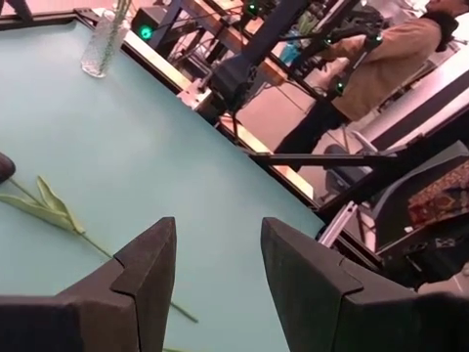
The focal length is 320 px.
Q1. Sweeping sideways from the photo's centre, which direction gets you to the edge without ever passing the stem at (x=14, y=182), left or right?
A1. Right

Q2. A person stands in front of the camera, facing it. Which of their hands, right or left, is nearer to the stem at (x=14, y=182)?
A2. Right

